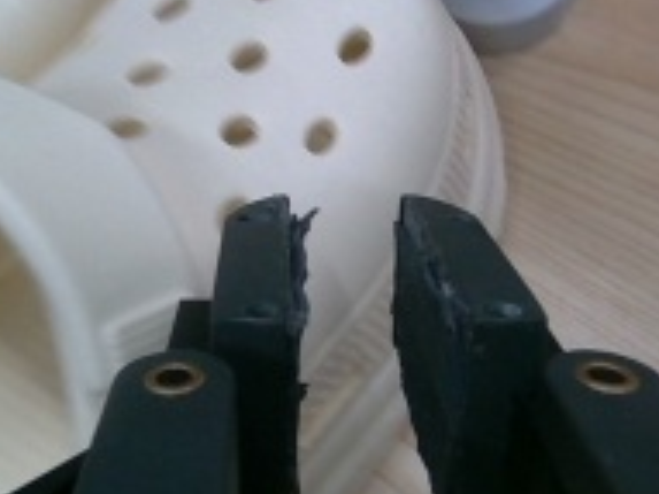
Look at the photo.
<question>Find the distance between the spot at pixel x=132, y=271 and the camera. (Unit: millimetres)</question>
<answer>83</answer>
<question>Distance between the spot at pixel x=201, y=392 and the spot at pixel x=132, y=271 please
(Unit: millimetres)</question>
<answer>21</answer>
<question>Okay, the spot at pixel x=415, y=274 versus the spot at pixel x=201, y=392: which one's closer to the camera?</question>
<answer>spot at pixel x=201, y=392</answer>
<question>The spot at pixel x=602, y=74 — depth (millimetres)?</question>
<answer>214</answer>
<question>Give me the difference in range between the spot at pixel x=263, y=84 and the spot at pixel x=657, y=395, the first being farther. (Unit: millimetres)</question>
<answer>79</answer>
<question>Compute the depth of the spot at pixel x=360, y=468 in camera coordinates. (Unit: millimetres)</question>
<answer>166</answer>
